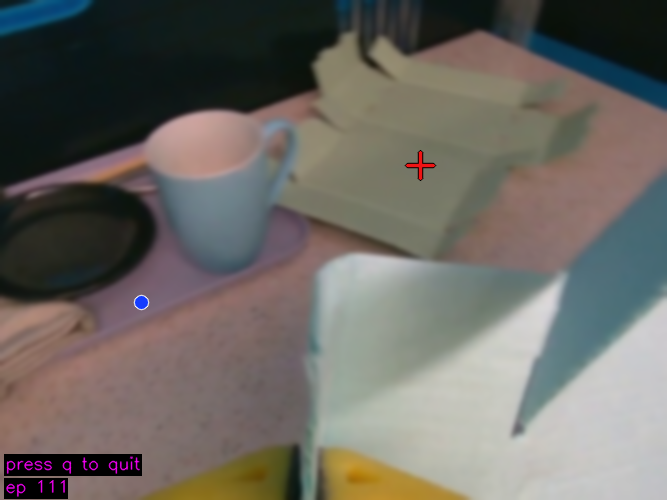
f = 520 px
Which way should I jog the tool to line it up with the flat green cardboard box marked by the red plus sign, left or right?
right

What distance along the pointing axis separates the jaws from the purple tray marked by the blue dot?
10.9 inches

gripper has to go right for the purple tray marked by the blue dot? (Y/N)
N

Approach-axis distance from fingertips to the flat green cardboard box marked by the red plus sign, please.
16.9 inches

